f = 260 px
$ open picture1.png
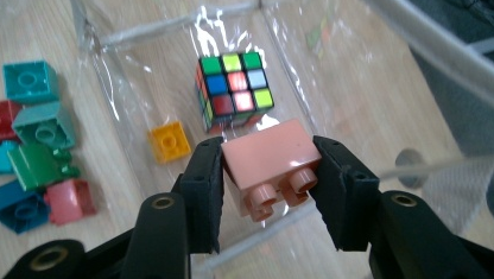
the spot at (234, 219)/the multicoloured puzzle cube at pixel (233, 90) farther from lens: spot at (234, 219)
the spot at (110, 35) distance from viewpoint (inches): 10.2
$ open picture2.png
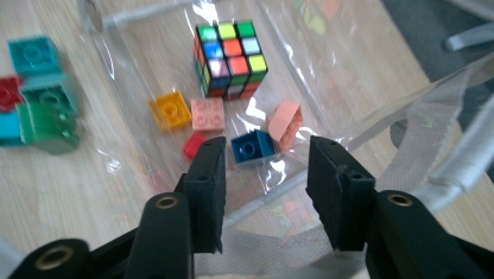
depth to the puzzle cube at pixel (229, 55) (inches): 9.1
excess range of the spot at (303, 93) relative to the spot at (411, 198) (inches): 9.4
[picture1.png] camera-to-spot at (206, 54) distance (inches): 11.1
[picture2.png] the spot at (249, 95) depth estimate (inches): 11.1
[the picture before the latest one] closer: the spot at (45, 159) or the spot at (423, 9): spot at (45, 159)
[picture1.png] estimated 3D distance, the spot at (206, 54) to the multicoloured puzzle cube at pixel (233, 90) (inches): 3.5
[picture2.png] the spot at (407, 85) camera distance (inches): 13.7
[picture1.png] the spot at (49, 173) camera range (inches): 7.5
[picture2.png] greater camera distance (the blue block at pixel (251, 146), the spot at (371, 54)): spot at (371, 54)
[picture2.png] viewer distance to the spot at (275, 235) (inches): 10.2
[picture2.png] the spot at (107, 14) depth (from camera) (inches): 10.8
